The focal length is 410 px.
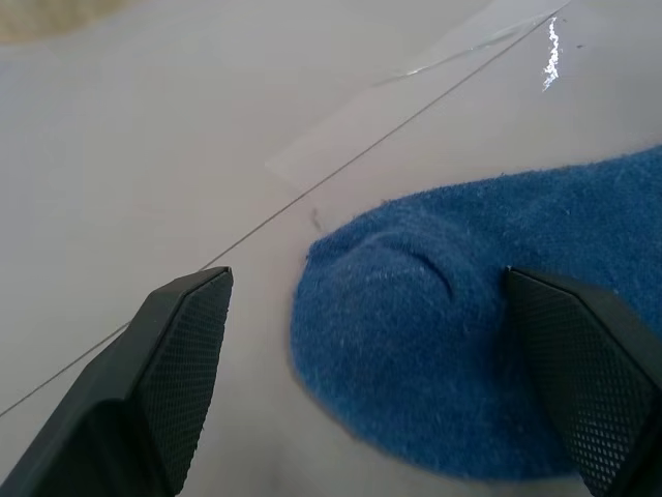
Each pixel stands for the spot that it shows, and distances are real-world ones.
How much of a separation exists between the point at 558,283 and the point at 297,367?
0.061 meters

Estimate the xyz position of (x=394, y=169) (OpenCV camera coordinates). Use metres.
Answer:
(0.022, -0.028, 0.142)

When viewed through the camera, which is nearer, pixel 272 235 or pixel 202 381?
pixel 202 381

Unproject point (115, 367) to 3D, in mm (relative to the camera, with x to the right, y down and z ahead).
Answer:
(-32, 17, 60)

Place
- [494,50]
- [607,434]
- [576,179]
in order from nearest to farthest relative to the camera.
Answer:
[607,434], [576,179], [494,50]

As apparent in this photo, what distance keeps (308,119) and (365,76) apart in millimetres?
36

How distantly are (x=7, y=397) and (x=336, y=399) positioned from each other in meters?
0.096

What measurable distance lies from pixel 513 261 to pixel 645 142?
0.067m

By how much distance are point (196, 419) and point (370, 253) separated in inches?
2.11

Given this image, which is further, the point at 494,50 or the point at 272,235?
the point at 494,50

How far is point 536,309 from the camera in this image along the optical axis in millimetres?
84

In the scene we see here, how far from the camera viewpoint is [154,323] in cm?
6.7

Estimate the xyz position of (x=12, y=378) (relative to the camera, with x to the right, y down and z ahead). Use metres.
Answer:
(-0.094, 0.038, 0.118)

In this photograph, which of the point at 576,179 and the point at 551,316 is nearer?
the point at 551,316

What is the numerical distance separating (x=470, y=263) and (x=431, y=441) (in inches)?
1.60

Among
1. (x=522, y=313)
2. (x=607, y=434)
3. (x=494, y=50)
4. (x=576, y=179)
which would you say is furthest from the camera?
(x=494, y=50)

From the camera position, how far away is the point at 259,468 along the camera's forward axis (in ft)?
0.289

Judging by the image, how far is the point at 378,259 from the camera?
0.328ft

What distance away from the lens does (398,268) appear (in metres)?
0.097

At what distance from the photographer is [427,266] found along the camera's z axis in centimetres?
9.7

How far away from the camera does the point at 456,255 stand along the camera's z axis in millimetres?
97

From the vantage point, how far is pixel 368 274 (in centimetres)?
9.9

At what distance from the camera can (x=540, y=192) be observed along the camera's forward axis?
4.62 inches
